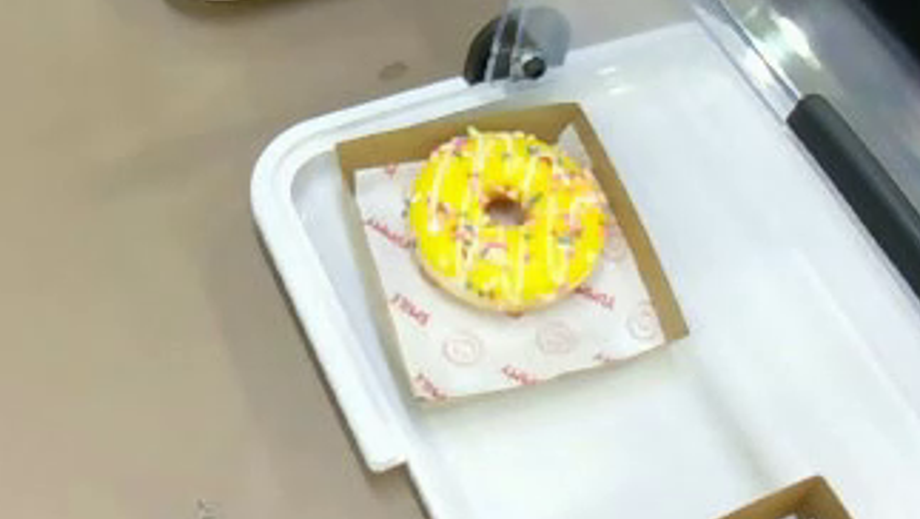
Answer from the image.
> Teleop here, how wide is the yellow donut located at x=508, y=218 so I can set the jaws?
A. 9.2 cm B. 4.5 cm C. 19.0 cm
A.
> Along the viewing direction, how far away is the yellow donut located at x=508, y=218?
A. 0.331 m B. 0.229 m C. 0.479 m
C.
